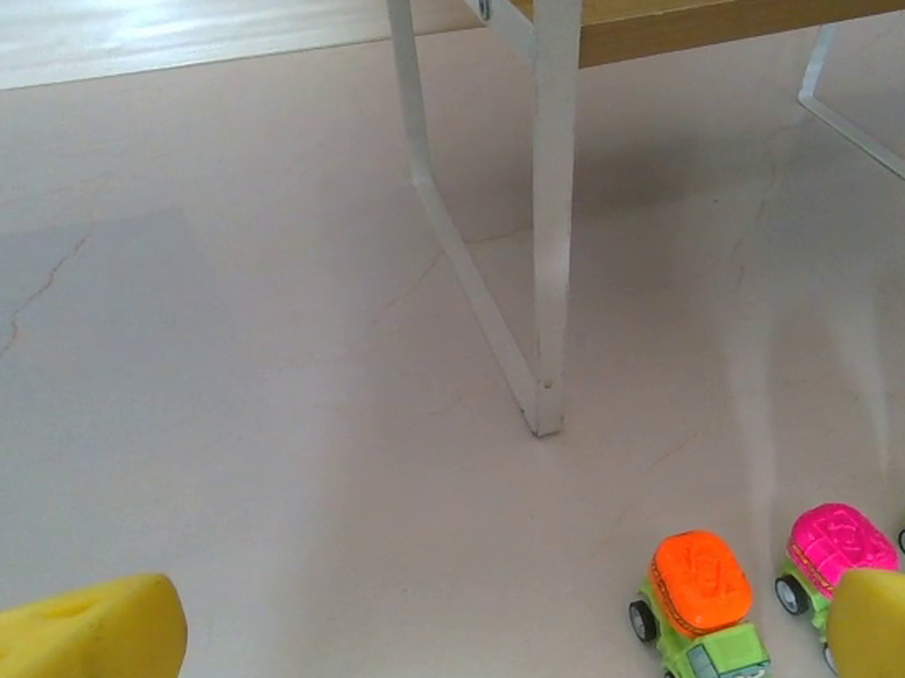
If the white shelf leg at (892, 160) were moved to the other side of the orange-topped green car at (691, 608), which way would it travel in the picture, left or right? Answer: Left.
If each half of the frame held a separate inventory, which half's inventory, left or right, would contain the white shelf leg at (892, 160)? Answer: Right.
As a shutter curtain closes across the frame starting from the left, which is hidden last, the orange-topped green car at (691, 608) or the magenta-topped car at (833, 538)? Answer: The magenta-topped car.
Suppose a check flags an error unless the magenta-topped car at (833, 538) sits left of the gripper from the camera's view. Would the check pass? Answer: No.
